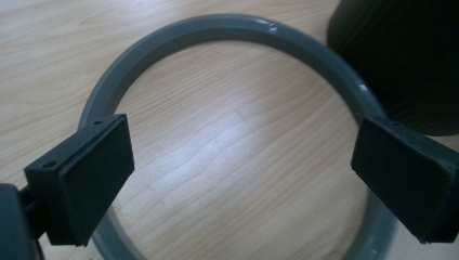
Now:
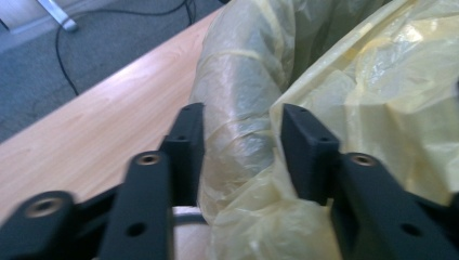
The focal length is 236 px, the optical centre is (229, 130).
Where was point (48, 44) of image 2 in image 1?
out of view
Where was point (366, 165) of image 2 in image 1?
on the gripper
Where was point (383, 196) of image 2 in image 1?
on the gripper
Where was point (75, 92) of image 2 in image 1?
out of view
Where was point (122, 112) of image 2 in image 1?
out of view
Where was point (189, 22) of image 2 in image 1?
out of view
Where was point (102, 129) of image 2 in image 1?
out of view
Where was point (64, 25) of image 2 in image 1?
out of view
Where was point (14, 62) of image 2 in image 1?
out of view
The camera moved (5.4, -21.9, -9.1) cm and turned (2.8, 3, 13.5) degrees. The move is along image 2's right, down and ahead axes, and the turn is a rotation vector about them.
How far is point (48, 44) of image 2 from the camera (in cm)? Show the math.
Match in image 1: out of view, so can't triangulate
Depth ≈ 128.7 cm
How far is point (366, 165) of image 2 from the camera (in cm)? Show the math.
Match in image 1: it moves with the camera, so can't triangulate
Depth ≈ 7.7 cm
